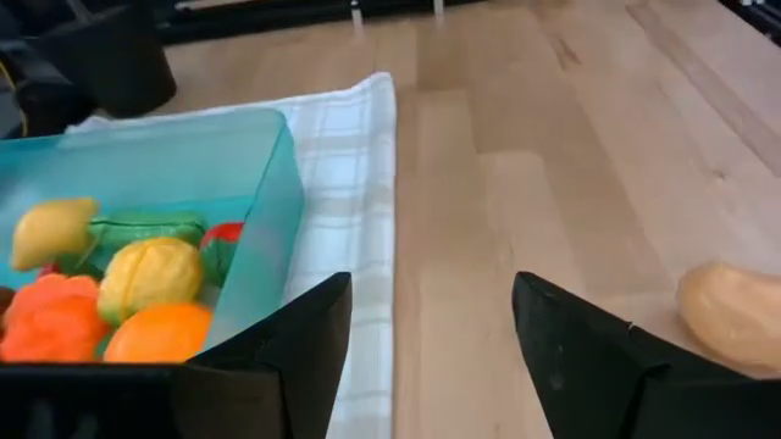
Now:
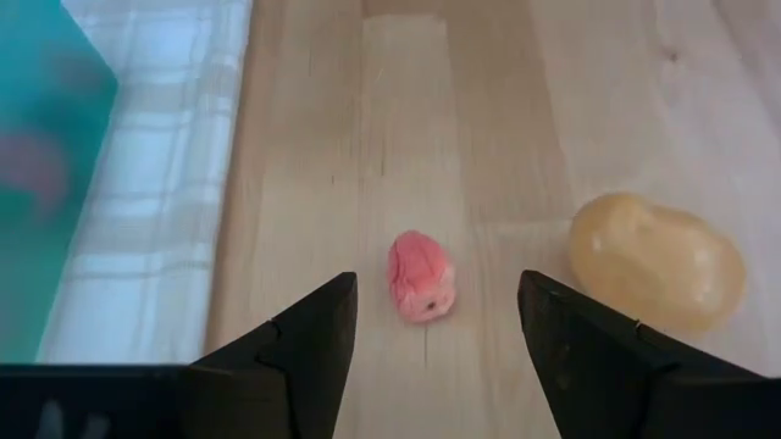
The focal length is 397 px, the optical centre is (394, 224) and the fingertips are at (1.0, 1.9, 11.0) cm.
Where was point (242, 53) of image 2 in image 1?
[393, 176]
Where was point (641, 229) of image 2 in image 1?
[738, 285]
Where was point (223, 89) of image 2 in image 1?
[384, 199]
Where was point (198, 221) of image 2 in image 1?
[379, 289]
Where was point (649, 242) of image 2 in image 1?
[749, 294]
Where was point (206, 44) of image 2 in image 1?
[366, 171]
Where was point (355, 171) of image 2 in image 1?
[491, 259]
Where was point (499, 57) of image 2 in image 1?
[585, 179]
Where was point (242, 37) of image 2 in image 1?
[392, 165]
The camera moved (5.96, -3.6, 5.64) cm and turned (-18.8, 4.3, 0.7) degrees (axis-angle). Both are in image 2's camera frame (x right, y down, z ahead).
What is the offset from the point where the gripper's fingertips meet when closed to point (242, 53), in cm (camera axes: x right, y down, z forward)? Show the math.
Match in image 1: (393, 176)
Lens distortion: small
Corrected for the turn = (393, 176) rotated by (18.8, -4.3, -0.7) degrees = (360, 33)
Parallax in x = 360 - 242 = 118 px
Pixels from centre = 360 - 394 = -34 px
Depth = (focal length * move right - pixels from centre * move ahead) / parallax = (397 * 5.96 - (-34) * 5.64) / 118 = (2366.12 - (-191.76)) / 118 = 2557.88 / 118 = 21.7 cm
Right of the camera ≈ -8.4 cm
Down from the camera ≈ -9.5 cm
Offset = (right, down, depth) - fingertips = (-8.4, -9.5, 21.7) - (1.0, 1.9, 11.0) = (-9.4, -11.4, 10.7) cm
Between the fingers? no
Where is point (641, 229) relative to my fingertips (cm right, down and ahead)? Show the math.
Match in image 1: (738, 285)
Lens distortion: small
Corrected for the turn = (738, 285) rotated by (18.8, -4.3, -0.7) degrees = (691, 150)
Parallax in y = 150 - 229 = -79 px
Pixels from centre = 150 - 224 = -74 px
Depth = (focal length * move down - pixels from centre * move ahead) / parallax = (397 * (-3.6) - (-74) * 5.64) / (-79) = (-1429.2 - (-417.36)) / (-79) = -1011.84 / (-79) = 12.8 cm
Right of the camera = (x - centre x) * depth / focal length = (641 - 394) * 12.8 / 397 = 8.0 cm
Down from the camera = (y - centre y) * depth / focal length = (229 - 224) * 12.8 / 397 = 0.2 cm
Offset = (right, down, depth) - fingertips = (8.0, 0.2, 12.8) - (1.0, 1.9, 11.0) = (7.0, -1.7, 1.8) cm
Between the fingers? no
